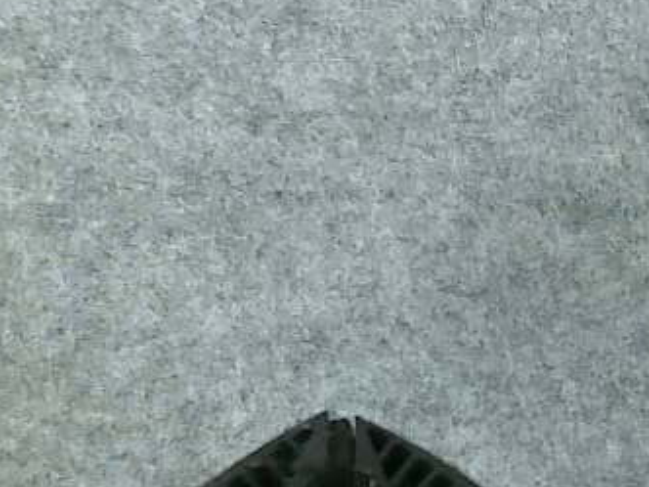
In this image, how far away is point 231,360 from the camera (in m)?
0.198

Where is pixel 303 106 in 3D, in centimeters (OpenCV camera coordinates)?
(-0.5, -3.2, 21.1)

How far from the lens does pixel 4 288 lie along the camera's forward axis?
202mm

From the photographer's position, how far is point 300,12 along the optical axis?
0.216 metres

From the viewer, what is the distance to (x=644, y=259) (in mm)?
203

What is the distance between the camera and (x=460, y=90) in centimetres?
21.2

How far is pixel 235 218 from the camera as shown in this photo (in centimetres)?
20.5

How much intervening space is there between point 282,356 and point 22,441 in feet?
0.189

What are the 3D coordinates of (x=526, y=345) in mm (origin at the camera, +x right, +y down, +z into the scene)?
(46, 23, 198)

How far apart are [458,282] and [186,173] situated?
67 millimetres

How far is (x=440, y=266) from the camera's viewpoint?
202mm

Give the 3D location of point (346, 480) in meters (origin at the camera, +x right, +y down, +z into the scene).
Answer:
(0.003, 0.034, 0.124)

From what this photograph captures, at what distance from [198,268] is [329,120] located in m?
0.046

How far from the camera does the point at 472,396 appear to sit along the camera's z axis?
0.195 meters

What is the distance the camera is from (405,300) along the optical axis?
20.0cm

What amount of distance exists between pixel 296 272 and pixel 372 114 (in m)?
0.042

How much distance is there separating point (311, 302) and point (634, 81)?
9.4cm
